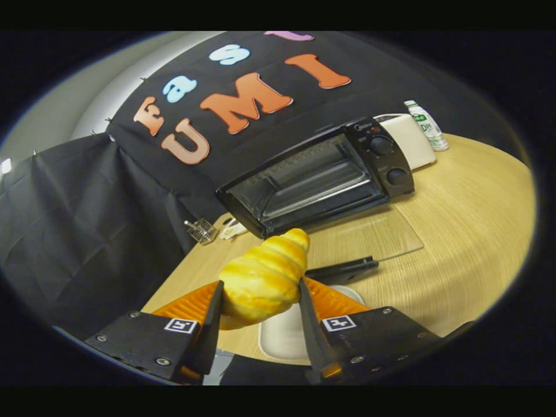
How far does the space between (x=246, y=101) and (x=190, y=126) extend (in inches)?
12.96

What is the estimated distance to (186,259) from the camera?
669 millimetres

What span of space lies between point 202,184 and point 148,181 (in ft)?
1.213

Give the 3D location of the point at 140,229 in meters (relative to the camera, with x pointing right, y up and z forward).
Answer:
(-0.741, -0.121, 0.825)

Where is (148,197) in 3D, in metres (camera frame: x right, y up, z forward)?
(-0.768, 0.083, 0.941)

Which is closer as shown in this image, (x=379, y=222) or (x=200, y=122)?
(x=379, y=222)

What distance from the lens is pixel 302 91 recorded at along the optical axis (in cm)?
64.7

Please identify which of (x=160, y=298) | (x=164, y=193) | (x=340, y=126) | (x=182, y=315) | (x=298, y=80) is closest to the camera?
(x=182, y=315)

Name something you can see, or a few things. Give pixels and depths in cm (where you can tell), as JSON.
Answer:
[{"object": "small plastic bottle", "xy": [426, 124]}, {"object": "wooden table", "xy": [464, 231]}, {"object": "dark door handle", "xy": [343, 270], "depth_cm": 23.2}, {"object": "white plate", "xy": [282, 337], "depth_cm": 19.8}, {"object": "golden croissant-shaped bread", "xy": [263, 278], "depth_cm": 12.3}, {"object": "little wire basket", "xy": [201, 230]}]

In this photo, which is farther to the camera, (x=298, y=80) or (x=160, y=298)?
(x=298, y=80)

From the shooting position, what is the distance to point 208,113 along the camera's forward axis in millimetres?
763

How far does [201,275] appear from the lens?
0.483 metres

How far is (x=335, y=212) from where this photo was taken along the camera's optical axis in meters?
0.371

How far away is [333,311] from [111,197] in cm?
112.9

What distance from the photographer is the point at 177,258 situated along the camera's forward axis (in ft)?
3.168

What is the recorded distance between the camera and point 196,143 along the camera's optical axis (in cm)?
86.9

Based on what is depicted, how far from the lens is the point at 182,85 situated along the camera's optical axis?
668 millimetres

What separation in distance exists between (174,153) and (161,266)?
2.412 ft
